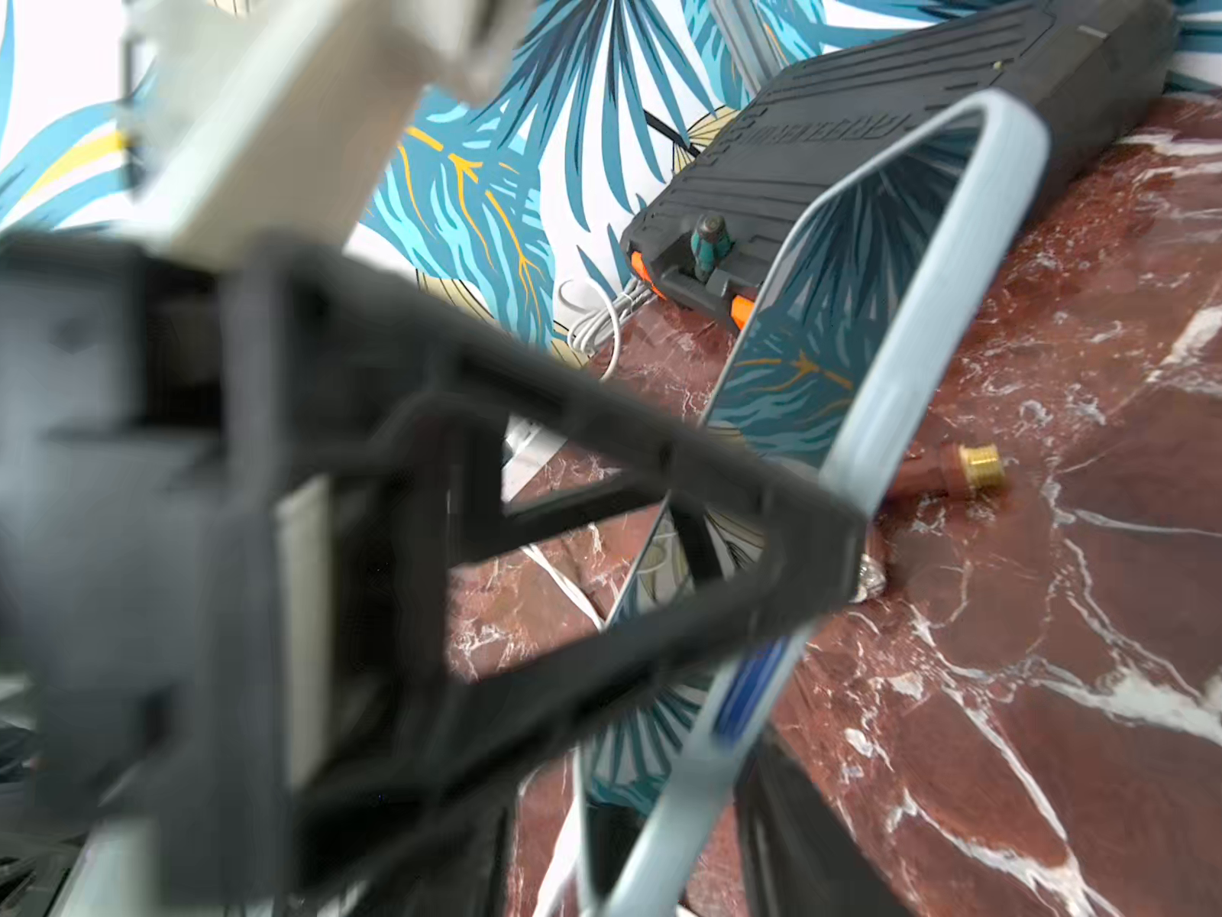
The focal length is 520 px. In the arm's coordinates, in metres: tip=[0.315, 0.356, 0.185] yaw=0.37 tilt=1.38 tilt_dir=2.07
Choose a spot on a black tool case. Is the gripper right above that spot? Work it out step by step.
Black tool case: at (1074, 55)
Spot straight below the gripper: (625, 745)
Gap right in the image ~ 0.250 m
Gap up in the image ~ 0.315 m
Image right, in the arm's axes = (cos(yaw), sin(yaw)) = (cos(0.37), sin(0.37)) = (0.932, 0.362)
Image up, in the arm's axes = (-sin(yaw), cos(yaw)) = (-0.362, 0.932)
Move = gap right * image right + gap up * image up = 0.250 * (0.932, 0.362) + 0.315 * (-0.362, 0.932) = (0.119, 0.384) m
New position = tip + move = (0.315, 0.356) + (0.119, 0.384) = (0.434, 0.740) m
Length of the move = sqrt(0.119**2 + 0.384**2) = 0.402 m
Lined up (within 0.02 m)? 0.402 >= 0.02, so no
